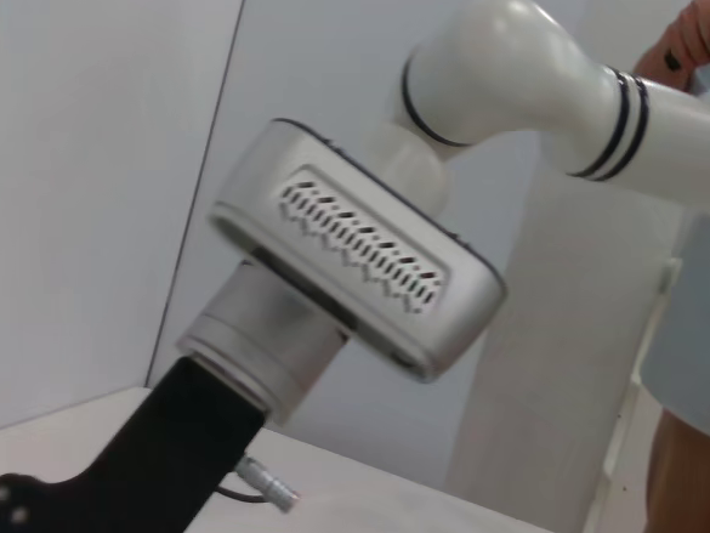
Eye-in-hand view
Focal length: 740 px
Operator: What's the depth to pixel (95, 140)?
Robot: approximately 0.681 m
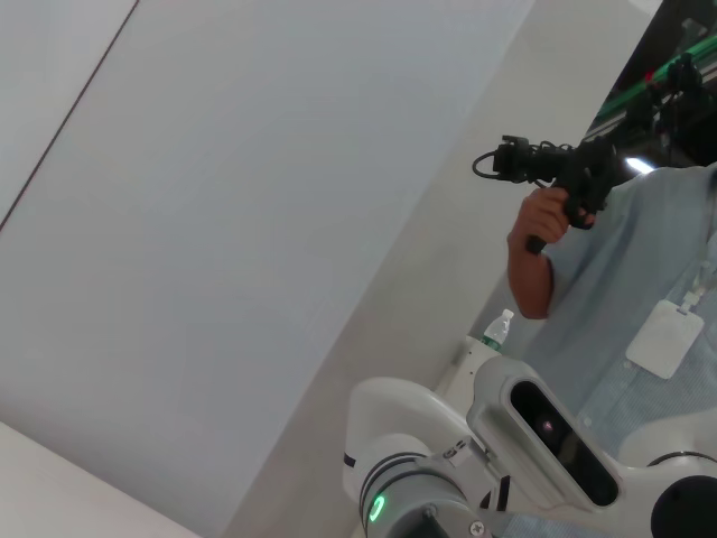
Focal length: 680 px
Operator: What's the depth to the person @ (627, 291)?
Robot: approximately 0.914 m
